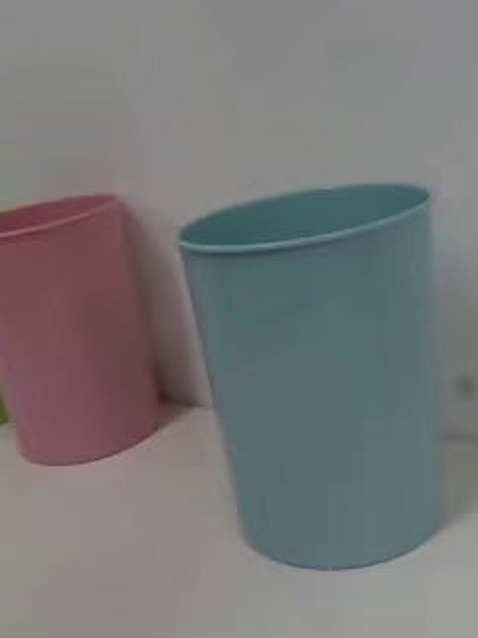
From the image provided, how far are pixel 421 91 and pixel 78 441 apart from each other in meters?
0.397

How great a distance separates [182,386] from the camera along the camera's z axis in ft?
2.550

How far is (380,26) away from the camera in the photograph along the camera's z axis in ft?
1.743

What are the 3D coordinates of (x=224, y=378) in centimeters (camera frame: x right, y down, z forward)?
(-0.9, 3.6, 46.8)

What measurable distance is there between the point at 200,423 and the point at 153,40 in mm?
335

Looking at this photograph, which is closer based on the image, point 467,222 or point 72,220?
point 467,222

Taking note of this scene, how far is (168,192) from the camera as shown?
688 millimetres

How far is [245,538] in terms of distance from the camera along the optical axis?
539mm

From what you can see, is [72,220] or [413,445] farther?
[72,220]

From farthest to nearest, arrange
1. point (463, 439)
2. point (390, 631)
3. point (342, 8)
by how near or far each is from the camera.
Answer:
point (463, 439) → point (342, 8) → point (390, 631)

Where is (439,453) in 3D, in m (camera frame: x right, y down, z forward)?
(0.132, 0.089, 0.512)

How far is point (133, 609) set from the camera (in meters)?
0.488

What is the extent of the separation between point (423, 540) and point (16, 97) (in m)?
0.535

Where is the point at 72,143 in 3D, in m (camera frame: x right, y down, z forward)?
(-0.152, -0.158, 0.727)

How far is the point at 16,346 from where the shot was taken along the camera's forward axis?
649mm

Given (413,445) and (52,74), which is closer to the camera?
(413,445)

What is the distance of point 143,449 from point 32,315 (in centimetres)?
16.5

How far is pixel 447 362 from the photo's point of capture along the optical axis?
0.603m

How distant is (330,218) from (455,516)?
0.224 m

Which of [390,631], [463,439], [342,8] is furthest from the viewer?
[463,439]

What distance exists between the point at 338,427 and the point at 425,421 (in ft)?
0.197

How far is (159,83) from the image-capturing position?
25.59 inches

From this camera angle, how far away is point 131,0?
0.630 meters
